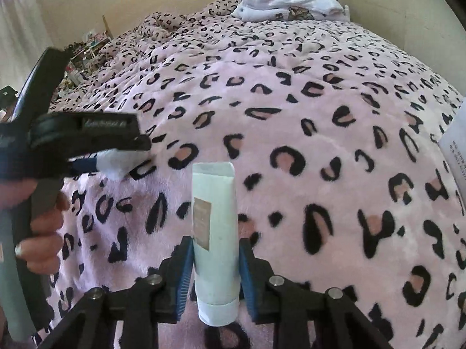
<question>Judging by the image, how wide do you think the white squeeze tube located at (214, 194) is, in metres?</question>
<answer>Around 0.025m.</answer>
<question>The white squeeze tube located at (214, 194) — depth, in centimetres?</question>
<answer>Around 10.2cm.</answer>
